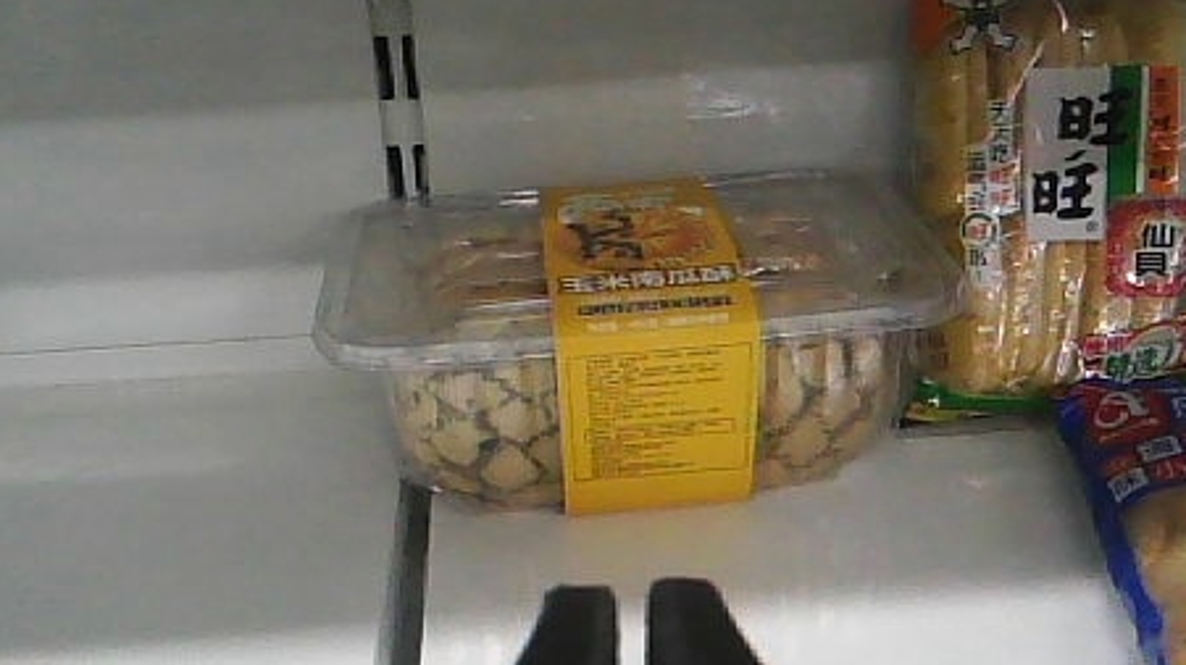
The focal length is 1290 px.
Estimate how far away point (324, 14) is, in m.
0.55
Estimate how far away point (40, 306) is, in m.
0.60
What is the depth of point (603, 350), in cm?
45.5
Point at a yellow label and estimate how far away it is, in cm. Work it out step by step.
Position in the image: (656, 306)
Edge pixels: (555, 352), (759, 334)
Apparent span = sqrt((759 - 555)^2 + (352 - 334)^2) = 205 px
True span ≈ 7.2 cm
Distance from the camera = focal length * true span / apparent span = 1290 * 7.2 / 205 = 45.3 cm
